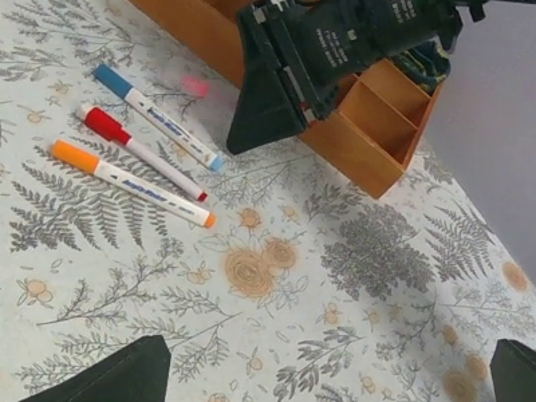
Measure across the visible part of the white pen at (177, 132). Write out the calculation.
Real span ≈ 12.5 cm
Endpoints: (97, 68), (222, 168)
Span in the image = √((222 - 97)² + (168 - 68)²) = 160 px
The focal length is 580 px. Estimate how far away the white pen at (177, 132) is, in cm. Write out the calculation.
Distance = focal length · real span / span in the image = 580 · 12.5 / 160 = 45.3 cm
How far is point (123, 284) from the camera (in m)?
0.382
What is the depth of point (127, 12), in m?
0.529
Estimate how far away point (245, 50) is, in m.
0.440
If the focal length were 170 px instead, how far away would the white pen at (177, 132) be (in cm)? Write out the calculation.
Distance = focal length · real span / span in the image = 170 · 12.5 / 160 = 13.3 cm
